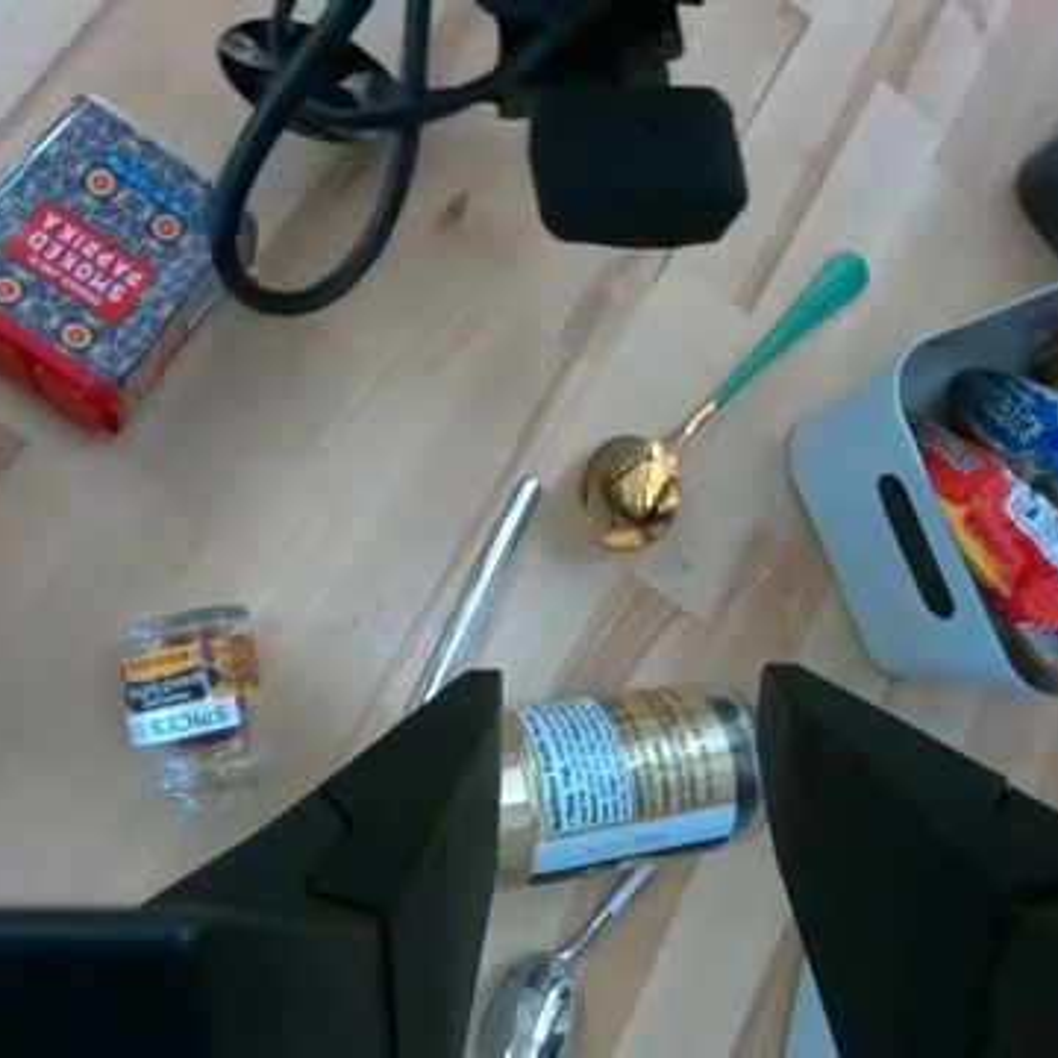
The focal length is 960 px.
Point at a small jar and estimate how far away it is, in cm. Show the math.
Location: (192, 650)
Edges: (182, 611), (209, 806)
Apparent size = √((209 − 182)² + (806 − 611)²) = 197 px
Real size ≈ 5.9 cm
Distance from the camera = focal length × real size ÷ apparent size = 960 × 5.9 ÷ 197 = 28.8 cm
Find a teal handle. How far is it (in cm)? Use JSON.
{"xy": [839, 283], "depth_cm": 42.8}
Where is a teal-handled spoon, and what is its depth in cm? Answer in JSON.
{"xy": [630, 483], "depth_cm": 35.1}
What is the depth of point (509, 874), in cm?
29.4
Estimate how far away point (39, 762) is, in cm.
29.8
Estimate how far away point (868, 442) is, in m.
0.349
